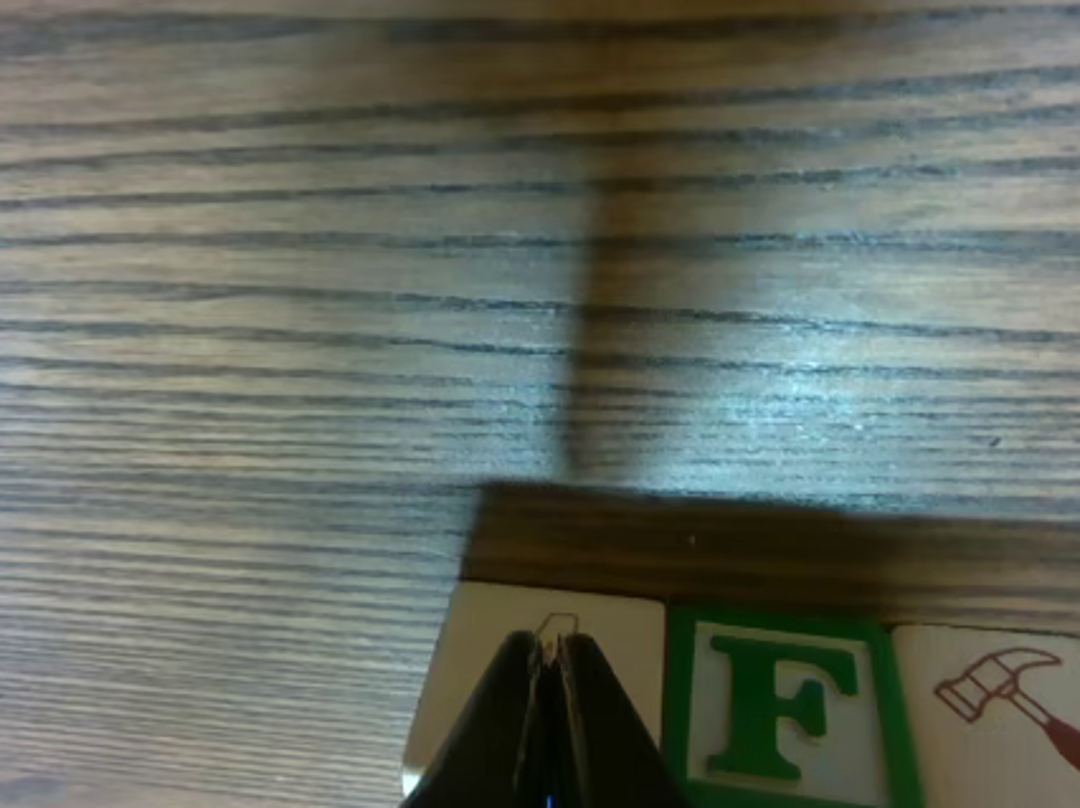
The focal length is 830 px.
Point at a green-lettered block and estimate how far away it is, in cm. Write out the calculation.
Position in the image: (787, 718)
Edge pixels: (667, 722), (905, 719)
Size in pixels = √((905 - 667)² + (722 - 719)²) = 238 px
Real size ≈ 2.9 cm
Depth = focal length · real size / size in pixels = 830 · 2.9 / 238 = 10.1 cm
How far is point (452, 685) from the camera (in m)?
0.106
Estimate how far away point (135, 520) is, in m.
0.124
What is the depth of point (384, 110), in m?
0.082
